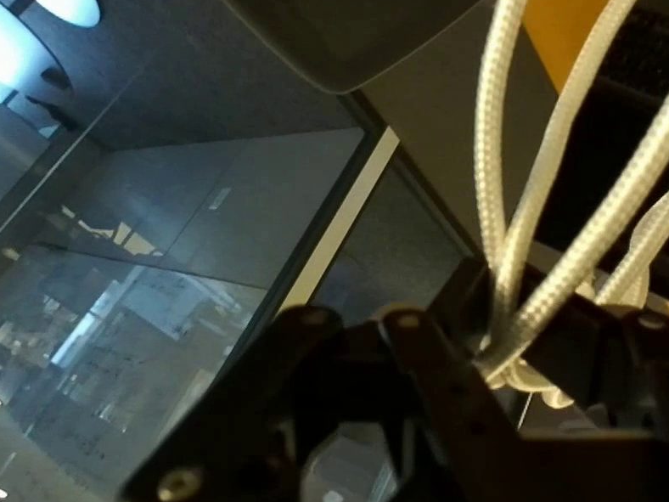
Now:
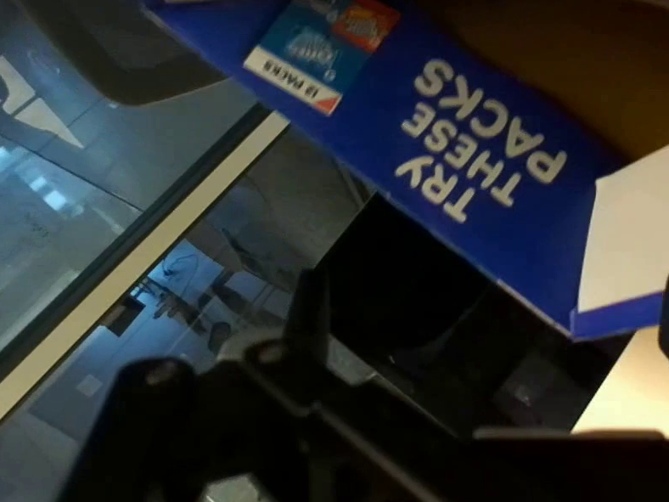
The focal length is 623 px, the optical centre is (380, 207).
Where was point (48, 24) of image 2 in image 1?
[271, 37]
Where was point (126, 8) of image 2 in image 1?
[323, 12]
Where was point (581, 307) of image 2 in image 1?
out of view
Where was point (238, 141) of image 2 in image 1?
[334, 209]
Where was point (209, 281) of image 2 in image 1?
hidden
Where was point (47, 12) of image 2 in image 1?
[269, 28]
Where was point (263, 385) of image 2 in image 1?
on the gripper
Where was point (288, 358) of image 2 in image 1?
on the gripper
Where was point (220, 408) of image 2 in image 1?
on the gripper
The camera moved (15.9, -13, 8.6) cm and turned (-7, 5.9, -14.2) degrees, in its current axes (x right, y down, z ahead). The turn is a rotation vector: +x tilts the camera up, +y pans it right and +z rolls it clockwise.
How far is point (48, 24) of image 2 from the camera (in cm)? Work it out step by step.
Match in image 1: (271, 37)
Lens distortion: small
Without the rotation = (271, 37) rotated by (7, -5.9, 14.2) degrees = (256, -84)
Parallax in x = 256 - 48 = 208 px
Pixels from centre = 256 - 380 = -124 px
Depth = (focal length · move right - pixels from centre · move ahead) / parallax = (623 · 15.9 - (-124) · 8.6) / 208 = (9905.7 - (-1066.4)) / 208 = 10972.1 / 208 = 52.8 cm
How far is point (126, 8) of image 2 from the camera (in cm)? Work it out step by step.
Match in image 1: (323, 12)
Lens distortion: small
Without the rotation = (323, 12) rotated by (7, -5.9, 14.2) degrees = (316, -94)
Parallax in x = 316 - 126 = 190 px
Pixels from centre = 316 - 380 = -64 px
Depth = (focal length · move right - pixels from centre · move ahead) / parallax = (623 · 15.9 - (-64) · 8.6) / 190 = (9905.7 - (-550.4)) / 190 = 10456.1 / 190 = 55.0 cm
